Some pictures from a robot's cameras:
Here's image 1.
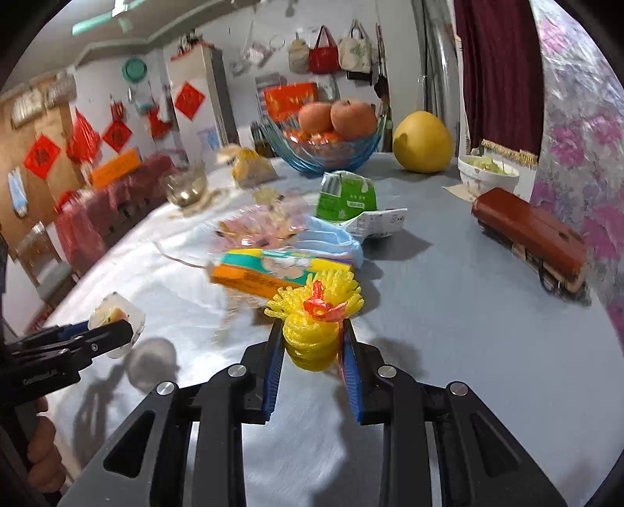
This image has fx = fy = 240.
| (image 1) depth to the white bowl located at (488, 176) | 0.266 metres. |
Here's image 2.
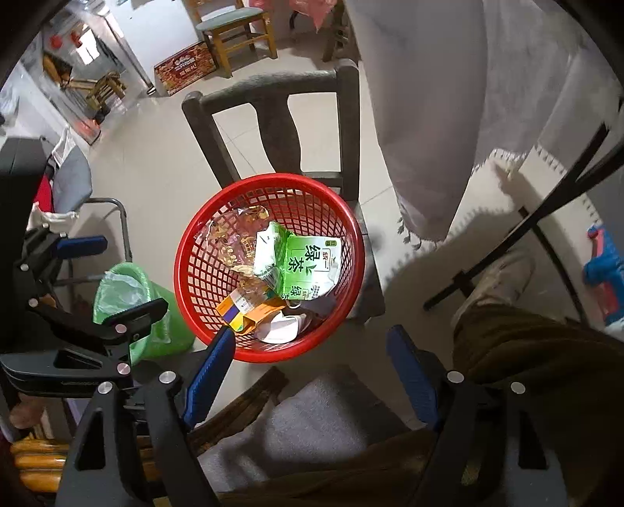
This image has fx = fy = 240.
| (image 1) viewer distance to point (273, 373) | 0.082 metres. |
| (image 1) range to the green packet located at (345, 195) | 0.270 metres. |
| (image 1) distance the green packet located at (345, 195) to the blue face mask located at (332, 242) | 0.090 metres. |
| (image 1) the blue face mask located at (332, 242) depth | 0.208 metres. |
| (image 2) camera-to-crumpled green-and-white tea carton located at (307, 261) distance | 0.290 metres. |
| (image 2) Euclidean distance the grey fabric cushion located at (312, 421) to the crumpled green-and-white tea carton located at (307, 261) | 0.180 metres. |
